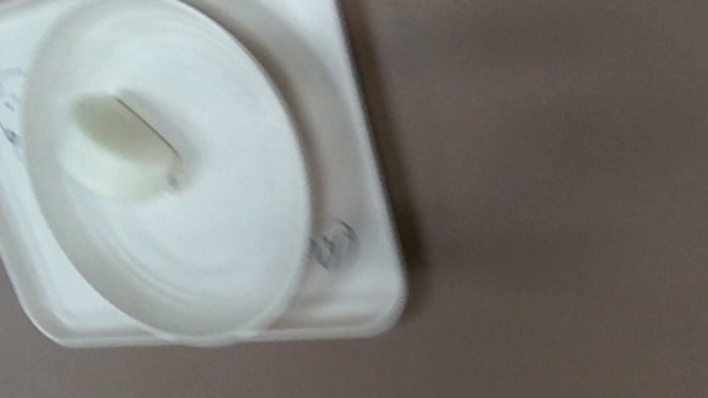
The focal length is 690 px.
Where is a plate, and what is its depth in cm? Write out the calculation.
Position in the image: (200, 255)
Edges: (84, 0), (249, 330)
Span in pixels = sqrt((249 - 84)^2 + (330 - 0)^2) = 369 px
Real span: about 21.1 cm
Distance = focal length * real span / span in pixels = 690 * 21.1 / 369 = 39.5 cm
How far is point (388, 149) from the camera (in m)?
0.351
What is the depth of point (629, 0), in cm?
28.4
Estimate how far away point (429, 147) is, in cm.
34.2
